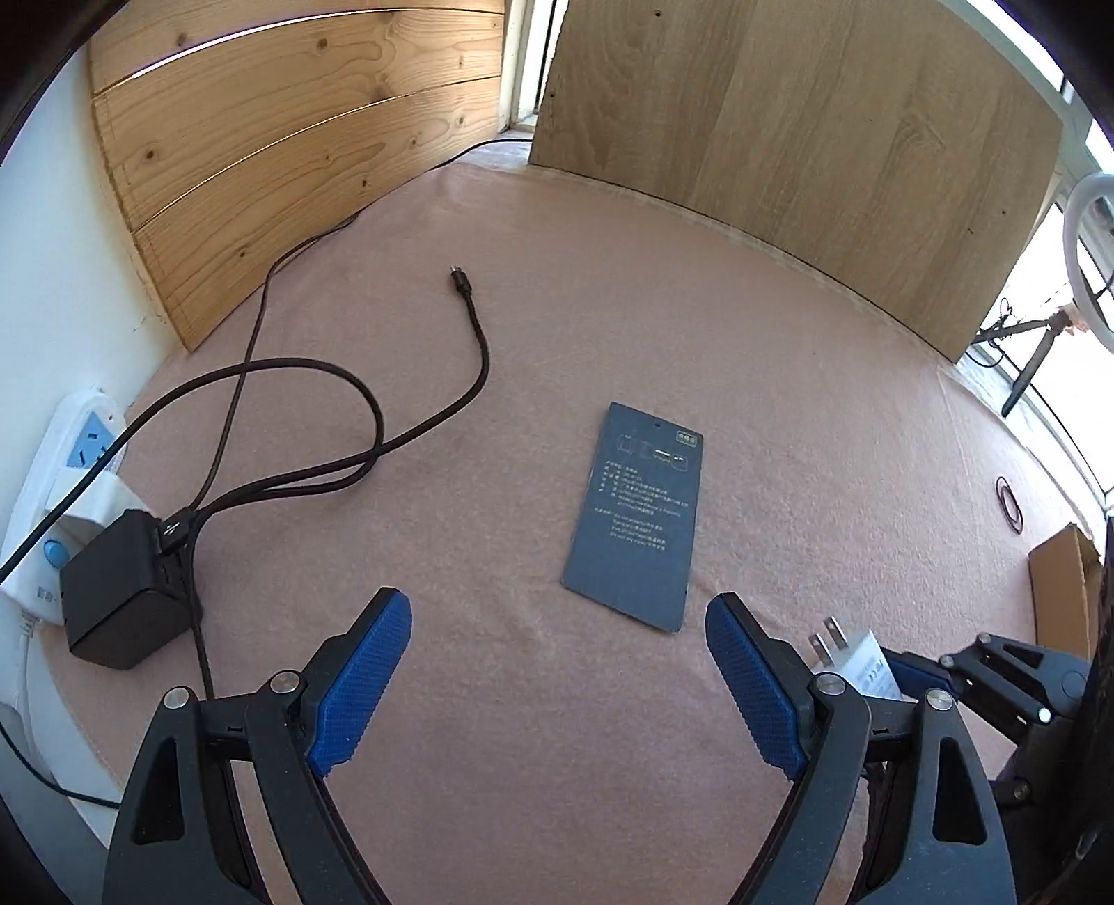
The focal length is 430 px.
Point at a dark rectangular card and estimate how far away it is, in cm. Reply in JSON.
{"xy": [632, 545], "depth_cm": 17.1}
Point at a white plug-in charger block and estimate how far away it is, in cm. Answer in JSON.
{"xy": [856, 658], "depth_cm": 13.0}
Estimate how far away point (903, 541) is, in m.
0.19
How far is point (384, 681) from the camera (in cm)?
9.0
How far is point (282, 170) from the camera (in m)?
0.18
